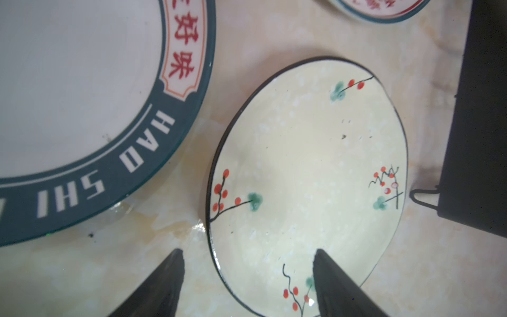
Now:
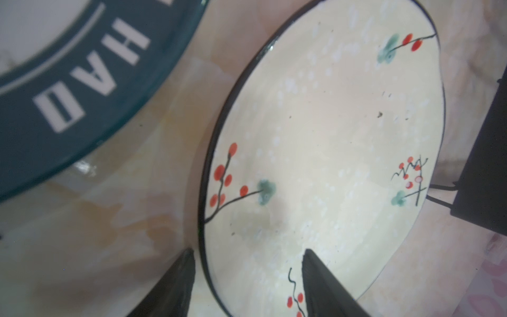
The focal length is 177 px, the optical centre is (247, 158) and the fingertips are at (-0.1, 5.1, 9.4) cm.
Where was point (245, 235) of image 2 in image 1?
[242, 234]
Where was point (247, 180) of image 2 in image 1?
[239, 193]
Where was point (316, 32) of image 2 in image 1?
[274, 94]
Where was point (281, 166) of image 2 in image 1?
[264, 182]
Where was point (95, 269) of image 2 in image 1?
[141, 258]
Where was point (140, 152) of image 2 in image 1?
[169, 179]
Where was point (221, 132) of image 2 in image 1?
[219, 162]
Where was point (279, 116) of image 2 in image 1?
[258, 148]
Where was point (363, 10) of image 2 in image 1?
[307, 74]
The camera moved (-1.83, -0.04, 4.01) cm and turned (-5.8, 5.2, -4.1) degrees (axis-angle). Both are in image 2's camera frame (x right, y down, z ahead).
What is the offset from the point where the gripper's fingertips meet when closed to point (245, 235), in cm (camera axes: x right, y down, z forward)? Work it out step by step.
In image 1: (242, 234)
Lens distortion: small
Corrected for the turn = (242, 234) rotated by (5.8, -5.2, 4.1) degrees = (222, 213)
Parallax in x = 222 − 245 = -23 px
Pixels from centre = 222 − 247 = -25 px
Depth = (focal length × move right − pixels from centre × move ahead) / parallax = (177 × (-1.83) − (-25) × 4.01) / (-23) = (-323.91 − (-100.25)) / (-23) = -223.66 / (-23) = 9.7 cm
Right of the camera ≈ -0.1 cm
Down from the camera ≈ 4.0 cm
From the fingertips = (right, down, depth) − fingertips = (-0.1, 4.0, 9.7) − (-0.1, 5.1, 9.4) = (0.0, -1.1, 0.3) cm
Would closing now pinch that exact spot? maybe
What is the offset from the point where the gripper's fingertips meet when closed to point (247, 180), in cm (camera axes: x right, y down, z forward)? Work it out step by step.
In image 1: (239, 193)
Lens distortion: small
Corrected for the turn = (239, 193) rotated by (5.8, -5.2, 4.1) degrees = (221, 174)
Parallax in x = 221 − 247 = -26 px
Pixels from centre = 221 − 247 = -26 px
Depth = (focal length × move right − pixels from centre × move ahead) / parallax = (177 × (-1.83) − (-26) × 4.01) / (-26) = (-323.91 − (-104.26)) / (-26) = -219.65 / (-26) = 8.4 cm
Right of the camera ≈ 0.0 cm
Down from the camera ≈ 0.9 cm
From the fingertips = (right, down, depth) − fingertips = (0.0, 0.9, 8.4) − (-0.1, 5.1, 9.4) = (0.1, -4.2, -1.0) cm
Would closing now pinch that exact spot? no
